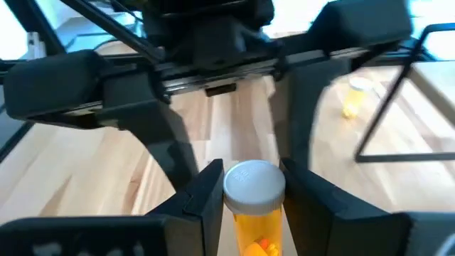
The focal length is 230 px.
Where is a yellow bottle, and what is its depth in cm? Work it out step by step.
Pixel: (359, 82)
Edge pixels: (351, 118), (361, 77)
Apparent size = sqrt((361 - 351)^2 + (118 - 77)^2) = 42 px
True size: about 6.4 cm
Depth = focal length * true size / apparent size = 230 * 6.4 / 42 = 35.0 cm
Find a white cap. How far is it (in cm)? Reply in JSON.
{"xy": [253, 184], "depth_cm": 9.3}
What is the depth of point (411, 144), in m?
0.320
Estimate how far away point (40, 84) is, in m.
0.101
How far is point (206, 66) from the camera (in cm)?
11.2
